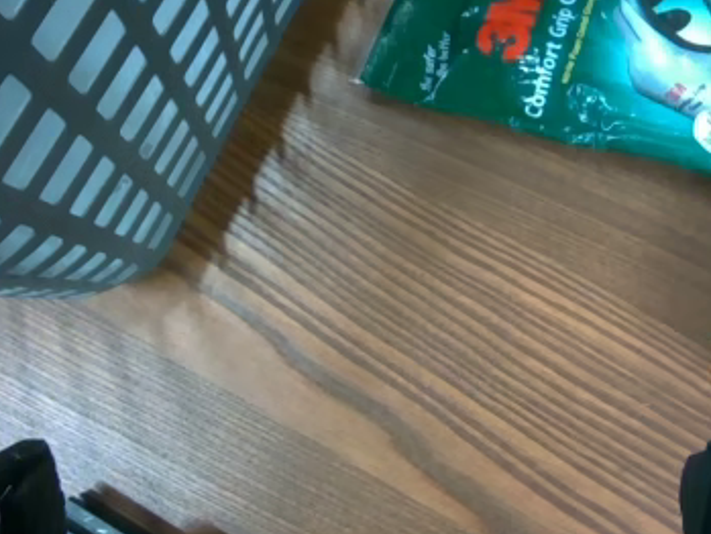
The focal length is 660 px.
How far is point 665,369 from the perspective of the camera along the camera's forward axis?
1.179ft

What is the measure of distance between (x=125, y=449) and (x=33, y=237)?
18.1 cm

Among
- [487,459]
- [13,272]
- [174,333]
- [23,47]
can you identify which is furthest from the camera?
[174,333]

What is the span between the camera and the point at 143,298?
388 millimetres

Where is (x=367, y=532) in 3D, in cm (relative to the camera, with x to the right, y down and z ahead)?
(0.7, 14.2, 35.7)

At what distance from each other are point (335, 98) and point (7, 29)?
9.90 inches

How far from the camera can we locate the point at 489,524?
1.157 ft

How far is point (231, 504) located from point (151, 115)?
0.214 meters

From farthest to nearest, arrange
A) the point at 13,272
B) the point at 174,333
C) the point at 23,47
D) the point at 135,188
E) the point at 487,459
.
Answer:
the point at 174,333, the point at 487,459, the point at 135,188, the point at 13,272, the point at 23,47

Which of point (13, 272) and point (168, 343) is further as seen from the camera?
point (168, 343)

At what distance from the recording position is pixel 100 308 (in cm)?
38.9

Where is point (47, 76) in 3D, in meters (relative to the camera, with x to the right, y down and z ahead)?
(-0.088, -0.055, 0.191)

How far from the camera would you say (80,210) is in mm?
249

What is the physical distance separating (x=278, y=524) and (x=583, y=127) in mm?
276

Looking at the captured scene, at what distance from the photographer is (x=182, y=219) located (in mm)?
360

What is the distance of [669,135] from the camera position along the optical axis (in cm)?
35.2

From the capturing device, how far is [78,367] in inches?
15.13

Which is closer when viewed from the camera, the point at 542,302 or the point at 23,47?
the point at 23,47

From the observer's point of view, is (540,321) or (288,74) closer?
(540,321)

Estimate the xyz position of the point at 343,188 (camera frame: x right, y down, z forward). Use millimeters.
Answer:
(-7, -46, 391)

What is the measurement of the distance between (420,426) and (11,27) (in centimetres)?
27.5

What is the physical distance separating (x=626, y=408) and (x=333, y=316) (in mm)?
169

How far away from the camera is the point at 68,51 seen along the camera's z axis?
194 millimetres
